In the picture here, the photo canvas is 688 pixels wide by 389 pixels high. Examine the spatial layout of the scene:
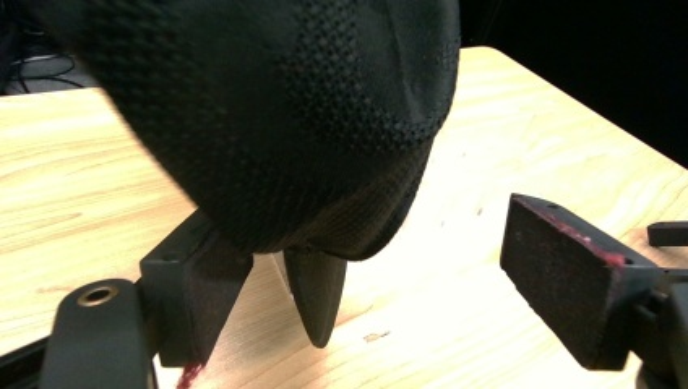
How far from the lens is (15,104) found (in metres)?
0.33

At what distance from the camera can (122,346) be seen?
0.172 feet

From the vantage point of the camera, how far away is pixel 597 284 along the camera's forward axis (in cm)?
6.9

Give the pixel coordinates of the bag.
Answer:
(276, 122)

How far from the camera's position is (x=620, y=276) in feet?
0.21

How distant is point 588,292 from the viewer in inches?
2.79

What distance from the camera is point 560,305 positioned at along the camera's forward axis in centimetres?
7.9

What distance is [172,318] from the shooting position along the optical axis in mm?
69
